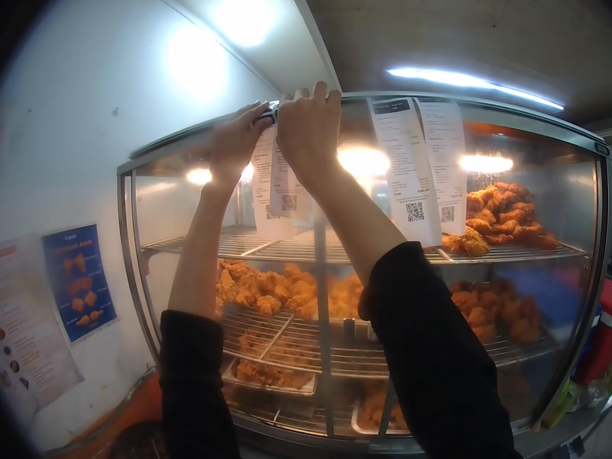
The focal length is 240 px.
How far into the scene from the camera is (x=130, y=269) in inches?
19.86

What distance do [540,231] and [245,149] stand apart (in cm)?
58.3

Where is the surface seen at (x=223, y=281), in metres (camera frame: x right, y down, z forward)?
(-0.271, 0.166, 0.725)

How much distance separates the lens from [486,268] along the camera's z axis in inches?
29.74

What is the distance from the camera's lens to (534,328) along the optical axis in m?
0.304

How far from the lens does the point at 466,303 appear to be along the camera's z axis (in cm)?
47.5

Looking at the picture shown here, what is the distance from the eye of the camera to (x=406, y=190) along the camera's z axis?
9.76 inches

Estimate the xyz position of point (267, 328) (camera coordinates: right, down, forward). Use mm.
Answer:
(-128, 316, 702)

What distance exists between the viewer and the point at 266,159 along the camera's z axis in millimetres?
316

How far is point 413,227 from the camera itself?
0.247 metres

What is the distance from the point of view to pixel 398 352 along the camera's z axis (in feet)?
0.516

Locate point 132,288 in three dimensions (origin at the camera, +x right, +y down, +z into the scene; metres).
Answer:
(-0.487, 0.155, 0.508)

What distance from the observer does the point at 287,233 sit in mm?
332
